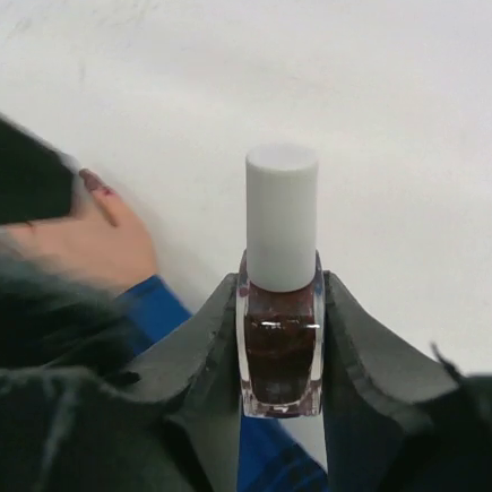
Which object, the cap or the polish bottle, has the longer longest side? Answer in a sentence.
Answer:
In the comparison of the cap and the polish bottle, the larger is the polish bottle.
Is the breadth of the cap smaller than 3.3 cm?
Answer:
Yes
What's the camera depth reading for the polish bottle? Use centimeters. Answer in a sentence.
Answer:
The distance from the camera to the polish bottle is 10.8 cm.
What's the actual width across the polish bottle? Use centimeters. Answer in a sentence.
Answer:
The physical width of the polish bottle comes out to 2.0 cm.
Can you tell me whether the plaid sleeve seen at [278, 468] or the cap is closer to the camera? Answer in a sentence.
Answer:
Checking the plaid sleeve seen at [278, 468] against the cap, the one with less depth is the cap.
